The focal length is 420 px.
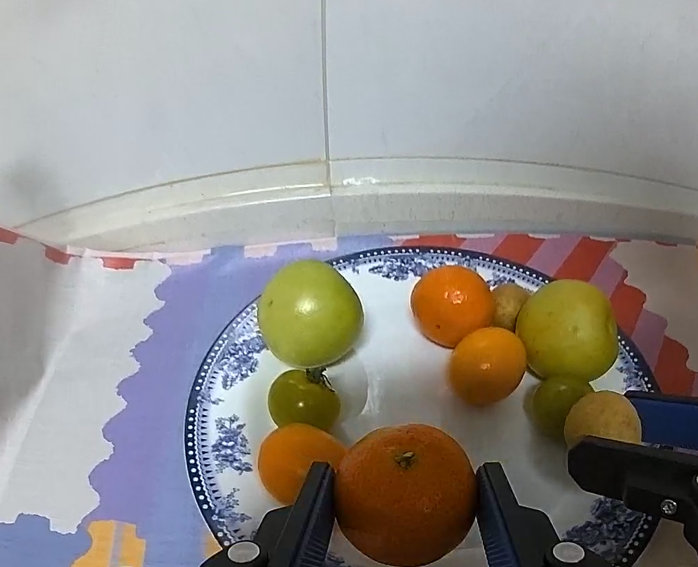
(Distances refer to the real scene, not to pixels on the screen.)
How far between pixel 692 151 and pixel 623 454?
305 mm

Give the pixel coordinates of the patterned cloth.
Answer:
(39,394)

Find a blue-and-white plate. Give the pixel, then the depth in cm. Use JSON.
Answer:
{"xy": [218, 449], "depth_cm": 15.5}

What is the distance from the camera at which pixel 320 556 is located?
82mm

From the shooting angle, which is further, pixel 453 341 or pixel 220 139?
pixel 220 139

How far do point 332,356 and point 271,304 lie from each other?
0.036m

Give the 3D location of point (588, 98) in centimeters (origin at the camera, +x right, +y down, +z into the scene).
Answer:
(15.5, -13.6, 23.8)

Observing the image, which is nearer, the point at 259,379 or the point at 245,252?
the point at 259,379

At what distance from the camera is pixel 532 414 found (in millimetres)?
165

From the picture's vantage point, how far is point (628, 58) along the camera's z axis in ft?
0.710

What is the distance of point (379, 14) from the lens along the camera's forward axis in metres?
0.214

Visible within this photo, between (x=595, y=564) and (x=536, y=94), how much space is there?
0.882 ft

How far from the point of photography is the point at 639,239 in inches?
11.03

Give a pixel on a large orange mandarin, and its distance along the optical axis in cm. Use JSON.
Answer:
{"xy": [406, 493], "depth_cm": 8.9}

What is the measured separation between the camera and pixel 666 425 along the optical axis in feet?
0.355

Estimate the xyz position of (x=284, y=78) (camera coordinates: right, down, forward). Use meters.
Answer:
(-0.042, -0.127, 0.236)

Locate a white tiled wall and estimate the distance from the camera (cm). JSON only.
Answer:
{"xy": [478, 71], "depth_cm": 23.4}

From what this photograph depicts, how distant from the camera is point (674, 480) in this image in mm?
75

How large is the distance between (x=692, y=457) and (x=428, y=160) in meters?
0.235

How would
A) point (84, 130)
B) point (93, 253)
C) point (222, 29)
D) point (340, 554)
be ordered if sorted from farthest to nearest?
point (93, 253)
point (84, 130)
point (222, 29)
point (340, 554)

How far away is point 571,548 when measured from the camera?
0.203 ft
